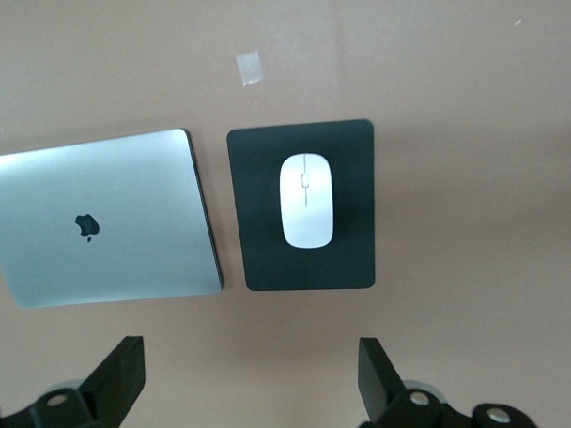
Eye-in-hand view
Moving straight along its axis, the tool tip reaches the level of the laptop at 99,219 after 29.0 cm.
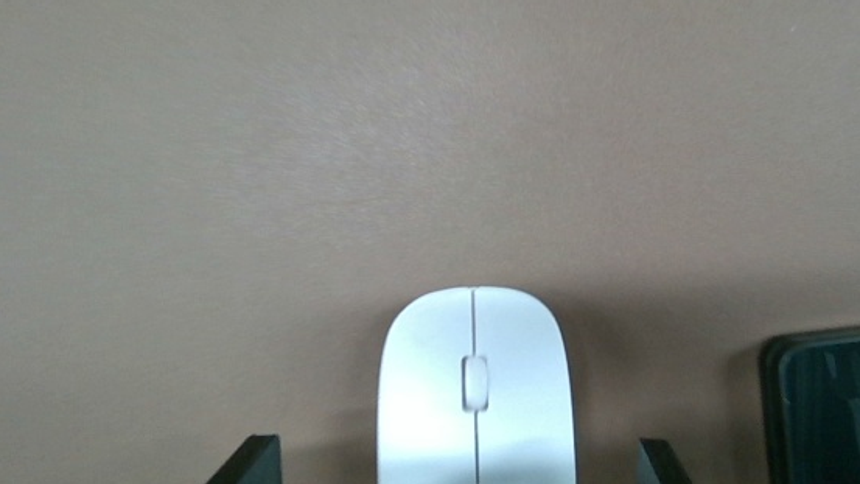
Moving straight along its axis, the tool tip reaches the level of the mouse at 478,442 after 0.7 cm.
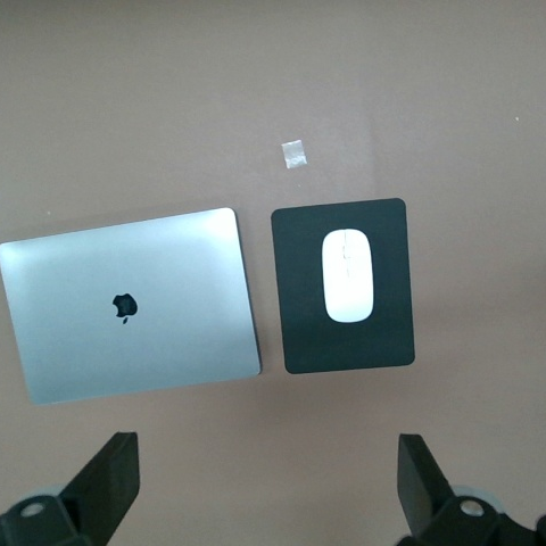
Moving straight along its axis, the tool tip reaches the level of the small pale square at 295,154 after 37.9 cm.
